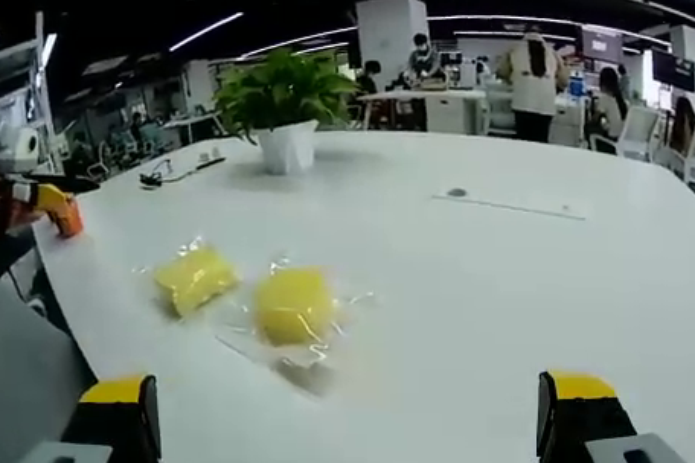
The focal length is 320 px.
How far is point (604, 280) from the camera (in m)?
0.305
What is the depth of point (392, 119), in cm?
353.4
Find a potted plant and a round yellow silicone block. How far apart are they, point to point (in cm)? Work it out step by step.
Potted plant: pixel (265, 95), depth ~ 70.1 cm
Round yellow silicone block: pixel (293, 300), depth ~ 29.7 cm
Offset in the image plane ~ 42.7 cm
Depth offset = 70.1 - 29.7 = 40.4 cm
Total distance = sqrt(offset in the image plane**2 + depth offset**2) = sqrt(42.7**2 + 40.4**2) = 58.8 cm
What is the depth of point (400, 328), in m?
0.304
